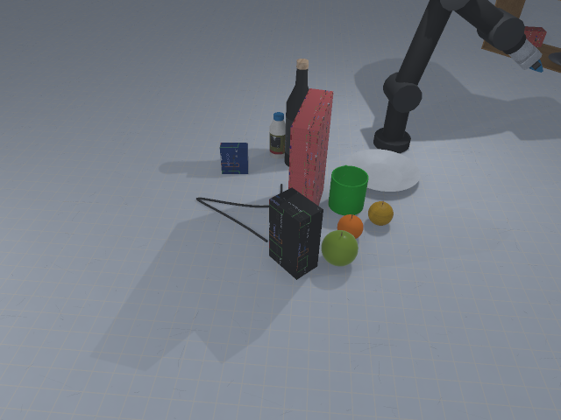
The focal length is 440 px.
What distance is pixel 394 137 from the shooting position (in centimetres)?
131.2

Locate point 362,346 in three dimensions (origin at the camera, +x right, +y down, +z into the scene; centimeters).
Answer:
(15.2, 25.5, 80.9)

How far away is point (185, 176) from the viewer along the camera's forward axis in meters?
1.215

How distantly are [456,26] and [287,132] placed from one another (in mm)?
1618

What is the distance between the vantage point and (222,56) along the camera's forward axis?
1.913 meters

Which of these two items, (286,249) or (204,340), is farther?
(286,249)

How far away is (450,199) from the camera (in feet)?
3.791

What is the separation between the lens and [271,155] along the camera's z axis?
1295 millimetres

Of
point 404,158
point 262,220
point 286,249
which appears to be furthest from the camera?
point 404,158

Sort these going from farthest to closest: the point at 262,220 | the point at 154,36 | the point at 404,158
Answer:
the point at 154,36 → the point at 404,158 → the point at 262,220

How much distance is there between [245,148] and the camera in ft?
3.846

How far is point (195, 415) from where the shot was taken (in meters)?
0.706

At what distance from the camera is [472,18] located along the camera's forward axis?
1.119m

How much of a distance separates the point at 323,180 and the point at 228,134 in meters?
0.426

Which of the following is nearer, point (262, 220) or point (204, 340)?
point (204, 340)

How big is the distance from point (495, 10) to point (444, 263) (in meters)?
0.672

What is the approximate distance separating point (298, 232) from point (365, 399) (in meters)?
0.317

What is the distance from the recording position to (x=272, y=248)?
95.7cm

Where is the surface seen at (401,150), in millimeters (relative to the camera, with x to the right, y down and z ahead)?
(367, -182, 1318)

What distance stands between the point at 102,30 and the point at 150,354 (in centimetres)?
189.7

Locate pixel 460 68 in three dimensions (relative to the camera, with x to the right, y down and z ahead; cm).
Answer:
(76.8, -60.3, 185.7)

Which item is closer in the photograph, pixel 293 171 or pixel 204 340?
pixel 204 340

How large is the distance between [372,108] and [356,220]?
69.9cm
